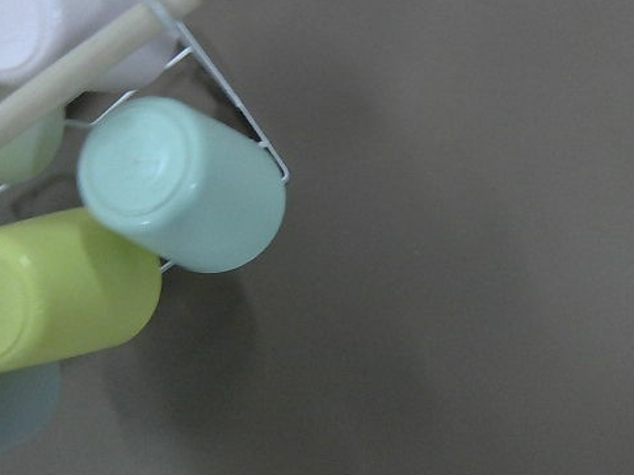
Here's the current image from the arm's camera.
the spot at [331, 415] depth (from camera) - 40.5 centimeters
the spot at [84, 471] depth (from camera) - 40.9 centimeters
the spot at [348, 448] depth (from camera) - 40.4 centimeters
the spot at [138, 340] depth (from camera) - 40.8 centimeters
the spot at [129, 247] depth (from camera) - 30.6 centimeters
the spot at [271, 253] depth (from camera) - 40.5 centimeters
